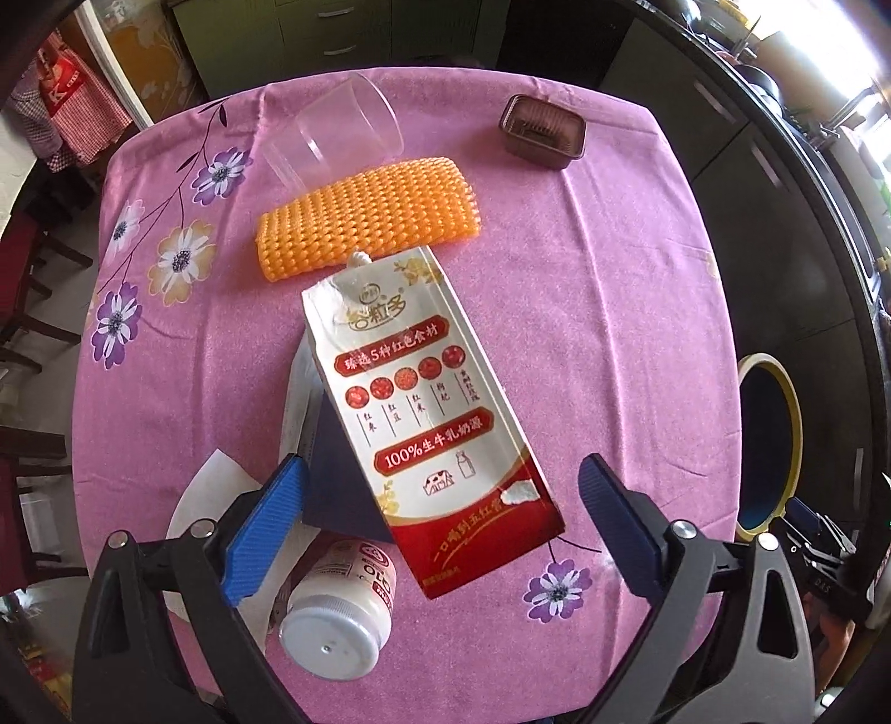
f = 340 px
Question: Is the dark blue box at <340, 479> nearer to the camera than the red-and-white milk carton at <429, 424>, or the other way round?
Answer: The red-and-white milk carton

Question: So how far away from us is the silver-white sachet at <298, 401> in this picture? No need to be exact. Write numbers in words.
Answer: Seventeen centimetres

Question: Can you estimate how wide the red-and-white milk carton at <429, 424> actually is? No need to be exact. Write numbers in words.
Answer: Five centimetres

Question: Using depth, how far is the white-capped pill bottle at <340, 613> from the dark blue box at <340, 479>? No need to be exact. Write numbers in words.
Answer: Six centimetres

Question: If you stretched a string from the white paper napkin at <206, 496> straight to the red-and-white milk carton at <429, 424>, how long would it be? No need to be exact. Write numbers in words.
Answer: Sixteen centimetres

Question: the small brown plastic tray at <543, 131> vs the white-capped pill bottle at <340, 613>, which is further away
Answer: The small brown plastic tray

